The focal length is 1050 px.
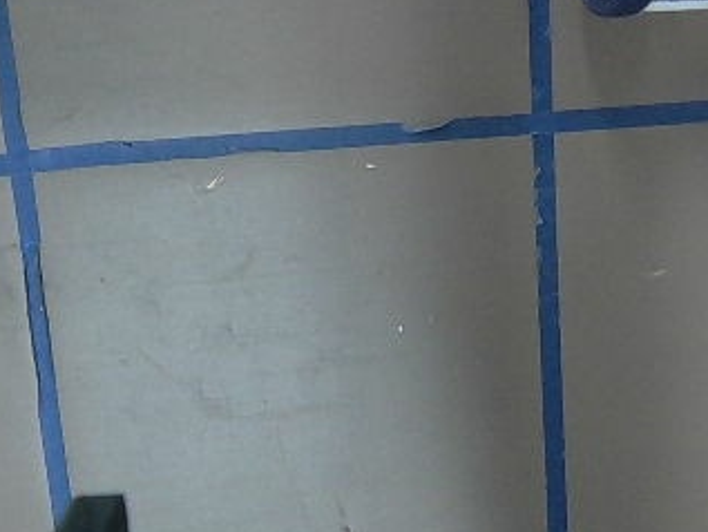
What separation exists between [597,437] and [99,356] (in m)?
0.243

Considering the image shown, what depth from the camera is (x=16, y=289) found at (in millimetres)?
495

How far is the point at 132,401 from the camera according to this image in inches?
19.93

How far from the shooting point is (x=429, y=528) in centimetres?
51.8

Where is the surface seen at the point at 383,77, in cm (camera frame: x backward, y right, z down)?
(-47.4, 1.3, -8.6)

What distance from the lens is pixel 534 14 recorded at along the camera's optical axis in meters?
0.468

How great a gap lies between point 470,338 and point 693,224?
0.117 meters

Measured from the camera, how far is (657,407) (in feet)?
1.656

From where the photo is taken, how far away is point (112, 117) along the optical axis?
47.9 cm

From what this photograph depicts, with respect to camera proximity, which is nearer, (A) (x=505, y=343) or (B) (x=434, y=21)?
(B) (x=434, y=21)

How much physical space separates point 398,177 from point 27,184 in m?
0.172

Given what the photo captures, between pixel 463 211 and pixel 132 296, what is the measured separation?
161mm

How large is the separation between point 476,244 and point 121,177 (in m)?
0.168

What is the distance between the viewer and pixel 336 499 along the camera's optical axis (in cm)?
51.5

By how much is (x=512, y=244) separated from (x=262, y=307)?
122 millimetres

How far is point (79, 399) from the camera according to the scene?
506 millimetres

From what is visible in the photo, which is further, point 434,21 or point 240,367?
point 240,367

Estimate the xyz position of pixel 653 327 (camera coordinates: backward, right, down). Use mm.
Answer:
(-497, 143, 29)

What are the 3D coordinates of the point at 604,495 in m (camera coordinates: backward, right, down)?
(-0.514, 0.123, 0.113)

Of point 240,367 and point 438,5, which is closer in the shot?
point 438,5

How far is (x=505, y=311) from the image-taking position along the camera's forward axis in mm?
496
